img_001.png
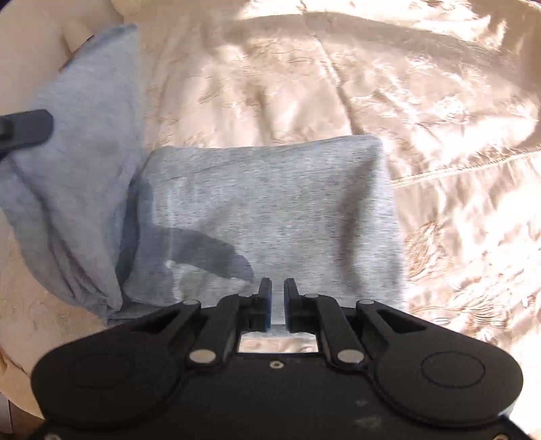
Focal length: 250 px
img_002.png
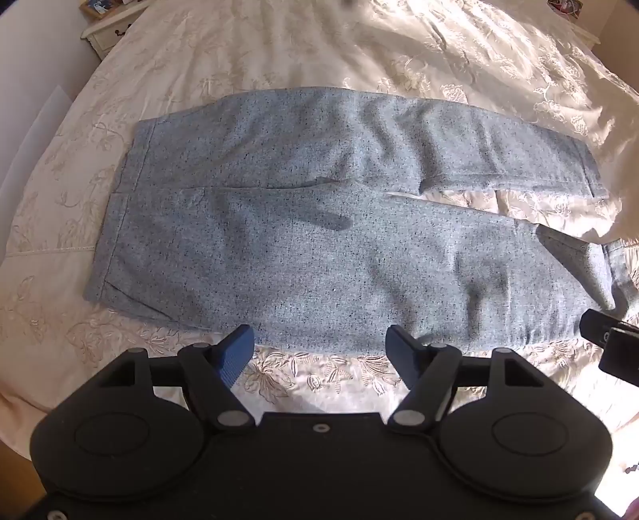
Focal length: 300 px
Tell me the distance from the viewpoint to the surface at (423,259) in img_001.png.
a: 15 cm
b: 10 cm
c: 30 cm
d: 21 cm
d
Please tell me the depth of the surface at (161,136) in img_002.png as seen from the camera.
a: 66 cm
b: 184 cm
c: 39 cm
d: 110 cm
c
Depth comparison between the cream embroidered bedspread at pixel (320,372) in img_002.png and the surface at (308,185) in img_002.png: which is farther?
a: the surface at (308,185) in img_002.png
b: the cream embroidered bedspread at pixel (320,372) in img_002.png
a
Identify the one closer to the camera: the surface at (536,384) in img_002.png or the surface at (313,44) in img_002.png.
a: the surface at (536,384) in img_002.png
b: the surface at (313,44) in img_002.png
a
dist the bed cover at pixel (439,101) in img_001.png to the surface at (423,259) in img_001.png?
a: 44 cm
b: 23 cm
b
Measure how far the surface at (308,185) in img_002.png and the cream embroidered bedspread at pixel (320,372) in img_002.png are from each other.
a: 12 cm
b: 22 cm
b
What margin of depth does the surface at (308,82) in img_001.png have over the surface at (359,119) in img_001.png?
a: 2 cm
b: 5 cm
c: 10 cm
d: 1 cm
b
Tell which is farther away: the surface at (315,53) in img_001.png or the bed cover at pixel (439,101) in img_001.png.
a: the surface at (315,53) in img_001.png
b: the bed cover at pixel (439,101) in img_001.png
a
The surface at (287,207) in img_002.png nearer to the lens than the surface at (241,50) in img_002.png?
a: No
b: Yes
b
